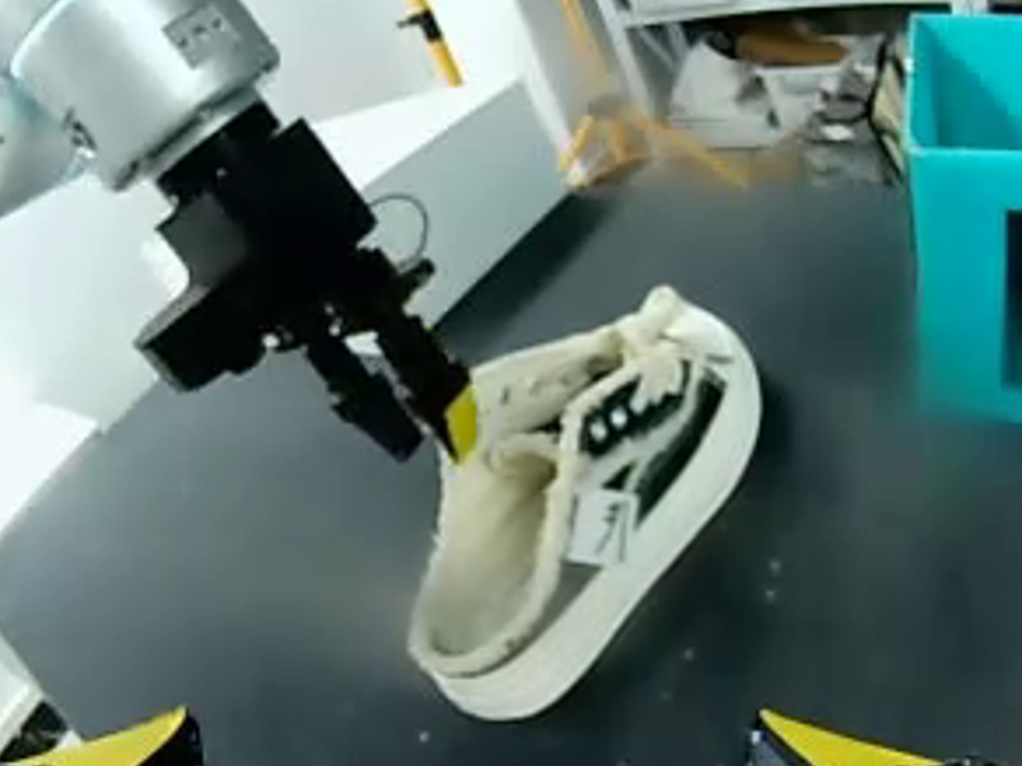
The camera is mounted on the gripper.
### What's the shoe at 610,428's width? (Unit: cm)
Somewhere near 11.0 centimeters.

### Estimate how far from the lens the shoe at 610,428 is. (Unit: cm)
Maybe 32.8 centimeters.

